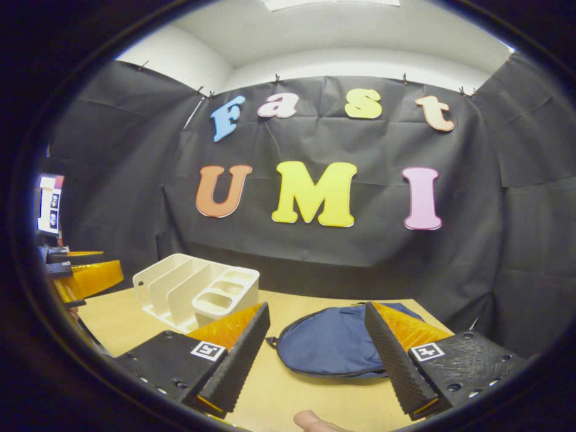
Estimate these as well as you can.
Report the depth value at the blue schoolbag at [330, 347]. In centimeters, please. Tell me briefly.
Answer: The blue schoolbag at [330, 347] has a depth from the camera of 33.8 cm.
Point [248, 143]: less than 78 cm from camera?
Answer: No
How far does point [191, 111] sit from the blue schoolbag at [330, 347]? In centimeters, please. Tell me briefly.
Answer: From the blue schoolbag at [330, 347] to point [191, 111] it is 153.7 cm.
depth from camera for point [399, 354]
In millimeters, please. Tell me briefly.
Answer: The depth of point [399, 354] is 54 mm.
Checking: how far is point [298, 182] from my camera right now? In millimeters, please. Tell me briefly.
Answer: In this image, the depth of point [298, 182] is roughly 858 mm.
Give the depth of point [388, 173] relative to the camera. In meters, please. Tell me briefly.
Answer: Point [388, 173] lies at roughly 0.754 m from the camera.
